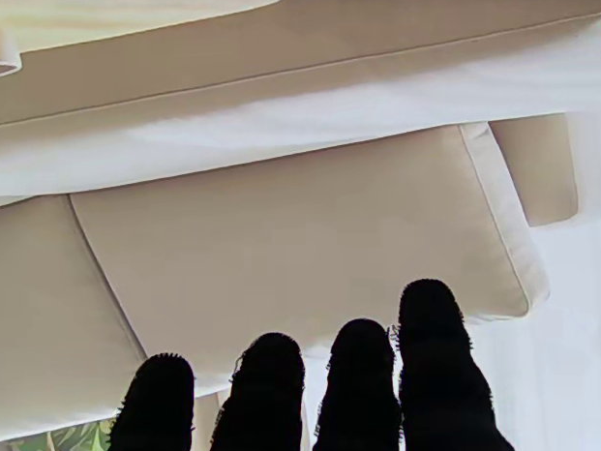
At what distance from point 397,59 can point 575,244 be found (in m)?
0.282

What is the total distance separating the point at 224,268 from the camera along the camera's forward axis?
20.84 inches

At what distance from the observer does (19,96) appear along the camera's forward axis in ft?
1.647

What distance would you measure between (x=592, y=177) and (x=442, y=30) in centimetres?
23.4

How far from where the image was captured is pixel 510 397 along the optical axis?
22.11 inches

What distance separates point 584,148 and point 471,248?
0.566 feet

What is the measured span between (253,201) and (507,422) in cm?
36.5

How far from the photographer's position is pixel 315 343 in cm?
53.9

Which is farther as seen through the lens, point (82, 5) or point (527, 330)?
point (527, 330)

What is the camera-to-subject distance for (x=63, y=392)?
512 millimetres

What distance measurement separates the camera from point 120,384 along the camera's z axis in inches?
20.34

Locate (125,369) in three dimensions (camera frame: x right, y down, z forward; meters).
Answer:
(-0.163, 0.135, 0.518)

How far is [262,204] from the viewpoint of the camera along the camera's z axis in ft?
1.747

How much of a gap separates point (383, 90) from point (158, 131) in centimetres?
22.1

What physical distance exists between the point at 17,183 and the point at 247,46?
0.799ft

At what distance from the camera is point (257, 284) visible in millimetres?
533

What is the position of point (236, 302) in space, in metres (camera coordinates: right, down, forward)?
(-0.061, 0.075, 0.531)

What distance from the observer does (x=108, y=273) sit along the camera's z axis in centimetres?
51.8

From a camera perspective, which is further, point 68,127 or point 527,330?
point 527,330

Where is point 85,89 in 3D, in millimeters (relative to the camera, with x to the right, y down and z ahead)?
(-195, -125, 504)

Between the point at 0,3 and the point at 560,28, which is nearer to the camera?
the point at 0,3
